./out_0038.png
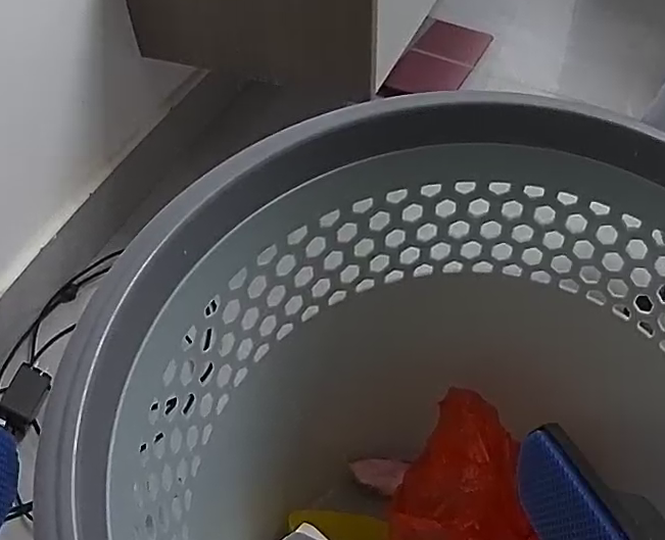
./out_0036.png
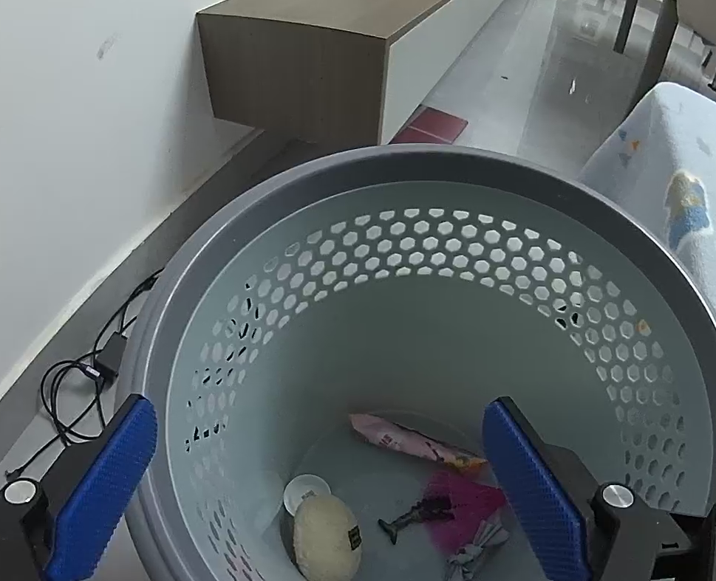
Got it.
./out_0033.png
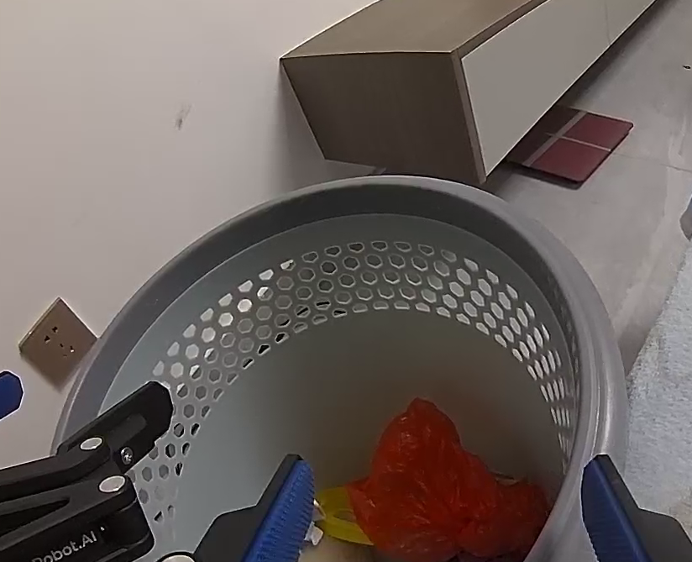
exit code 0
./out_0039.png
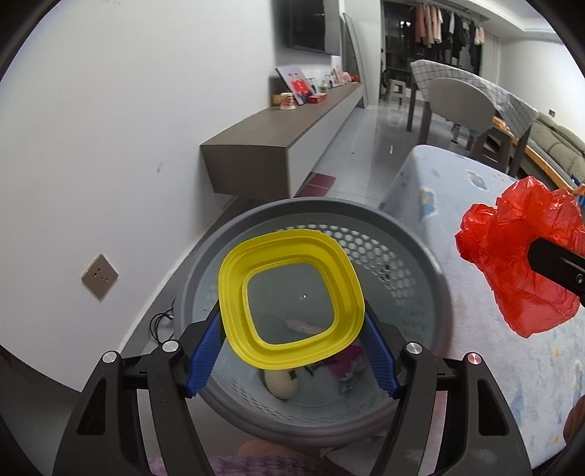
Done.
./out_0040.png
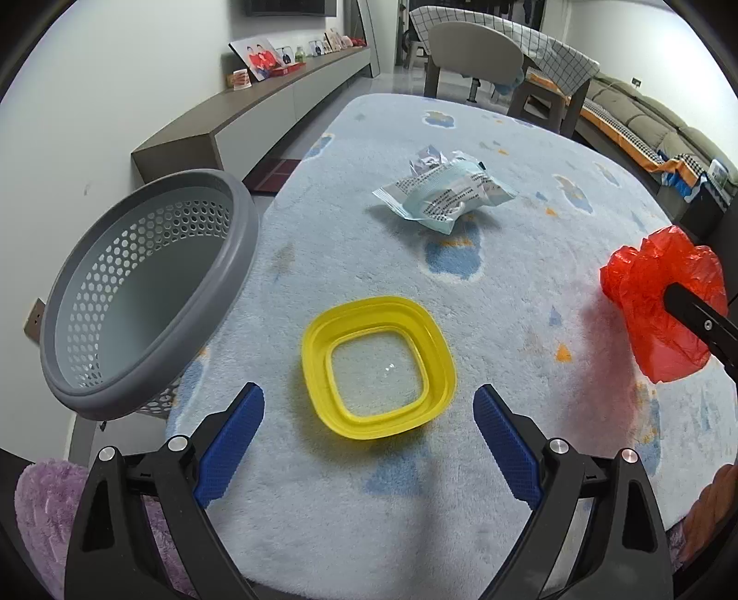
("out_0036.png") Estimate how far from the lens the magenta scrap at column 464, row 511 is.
33.0 cm or so.
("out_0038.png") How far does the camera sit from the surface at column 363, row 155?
Looks like 22.9 cm.
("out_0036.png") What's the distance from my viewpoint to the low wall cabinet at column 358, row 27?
The camera is 53.9 cm from the low wall cabinet at column 358, row 27.
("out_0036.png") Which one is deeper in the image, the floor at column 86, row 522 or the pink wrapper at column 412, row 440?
I'd go with the pink wrapper.
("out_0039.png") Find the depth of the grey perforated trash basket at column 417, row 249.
Somewhere near 21.5 cm.
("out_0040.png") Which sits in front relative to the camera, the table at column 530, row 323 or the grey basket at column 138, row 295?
The table, it seems.
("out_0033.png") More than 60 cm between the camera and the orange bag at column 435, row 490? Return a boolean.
false
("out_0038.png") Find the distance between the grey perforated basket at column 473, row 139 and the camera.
It's 23.4 cm away.
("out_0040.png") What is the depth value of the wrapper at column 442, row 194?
I'd estimate 19.5 cm.
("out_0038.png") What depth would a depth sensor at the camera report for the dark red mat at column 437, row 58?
Looks like 103.8 cm.
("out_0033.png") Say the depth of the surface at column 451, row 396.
Close to 32.1 cm.
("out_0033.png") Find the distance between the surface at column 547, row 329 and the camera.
Estimated at 19.8 cm.
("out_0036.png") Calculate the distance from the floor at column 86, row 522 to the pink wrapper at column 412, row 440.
Around 32.8 cm, point to point.
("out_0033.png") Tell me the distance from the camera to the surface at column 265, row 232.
That's 29.4 cm.
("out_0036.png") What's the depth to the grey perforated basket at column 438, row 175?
It's about 23.8 cm away.
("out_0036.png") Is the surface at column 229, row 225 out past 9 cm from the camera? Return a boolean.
true
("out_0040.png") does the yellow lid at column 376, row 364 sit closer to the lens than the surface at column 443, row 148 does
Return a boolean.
true
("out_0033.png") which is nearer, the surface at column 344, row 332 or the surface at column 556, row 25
The surface at column 344, row 332 sits closer.
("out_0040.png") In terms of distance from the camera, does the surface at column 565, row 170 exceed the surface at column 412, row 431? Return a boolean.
true
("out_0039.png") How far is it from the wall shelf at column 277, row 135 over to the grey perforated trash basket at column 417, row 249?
About 60.3 cm.
